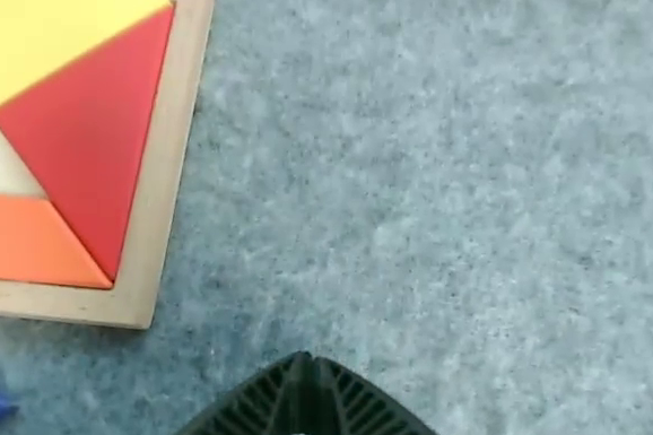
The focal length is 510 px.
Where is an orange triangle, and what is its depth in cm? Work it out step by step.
Pixel: (22, 242)
Opposite edges: (37, 282), (44, 201)
Span in pixels = sqrt((44 - 37)**2 + (282 - 201)**2) = 81 px
Physical span ~ 2.4 cm
Distance from the camera = focal length * physical span / span in pixels = 510 * 2.4 / 81 = 15.1 cm
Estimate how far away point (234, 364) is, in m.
0.148
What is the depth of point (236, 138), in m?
0.169
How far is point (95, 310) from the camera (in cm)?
14.3
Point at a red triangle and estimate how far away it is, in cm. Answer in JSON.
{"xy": [77, 127], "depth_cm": 15.7}
